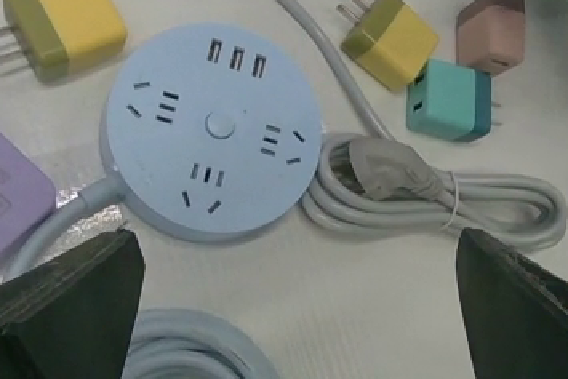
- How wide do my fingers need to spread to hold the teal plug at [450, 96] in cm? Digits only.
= 5.2
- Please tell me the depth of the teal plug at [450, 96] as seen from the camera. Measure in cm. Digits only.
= 36.8
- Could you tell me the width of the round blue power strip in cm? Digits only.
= 10.5
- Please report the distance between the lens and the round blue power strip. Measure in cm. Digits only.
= 30.3
